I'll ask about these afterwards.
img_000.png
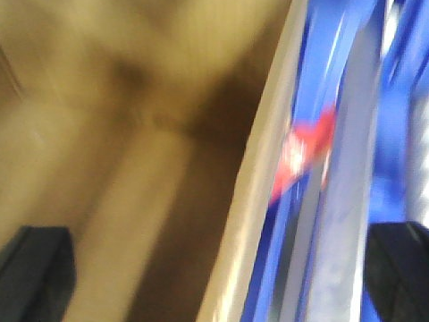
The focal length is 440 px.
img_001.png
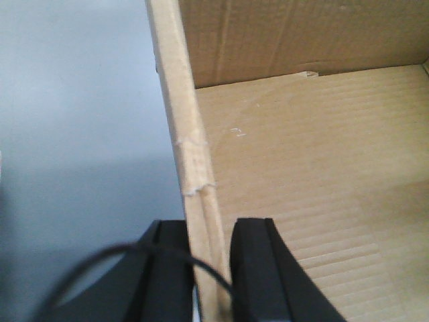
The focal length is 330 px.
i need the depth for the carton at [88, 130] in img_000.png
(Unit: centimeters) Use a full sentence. The carton at [88, 130] in img_000.png is at a depth of 44.9 cm.
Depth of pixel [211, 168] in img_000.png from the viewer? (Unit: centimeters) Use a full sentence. Pixel [211, 168] in img_000.png lies at roughly 43.0 cm from the camera.
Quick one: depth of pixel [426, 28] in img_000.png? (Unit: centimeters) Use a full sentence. Looking through the camera, pixel [426, 28] in img_000.png is about 40.1 cm away.
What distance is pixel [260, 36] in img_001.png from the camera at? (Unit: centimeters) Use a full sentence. The z-distance from the camera to pixel [260, 36] in img_001.png is 29.3 cm.
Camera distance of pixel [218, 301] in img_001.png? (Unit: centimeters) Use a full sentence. From the lens, pixel [218, 301] in img_001.png is about 8.4 cm away.
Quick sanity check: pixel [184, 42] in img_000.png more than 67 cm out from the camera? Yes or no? no
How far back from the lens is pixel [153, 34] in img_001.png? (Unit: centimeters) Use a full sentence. The depth of pixel [153, 34] in img_001.png is 11.3 cm.
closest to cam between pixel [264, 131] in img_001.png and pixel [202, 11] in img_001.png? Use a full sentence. Of the two, pixel [264, 131] in img_001.png and pixel [202, 11] in img_001.png, the one nearest the camera is pixel [202, 11] in img_001.png.
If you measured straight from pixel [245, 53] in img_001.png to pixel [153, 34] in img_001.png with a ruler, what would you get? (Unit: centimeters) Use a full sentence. The distance separating pixel [245, 53] in img_001.png and pixel [153, 34] in img_001.png is roughly 20.9 cm.
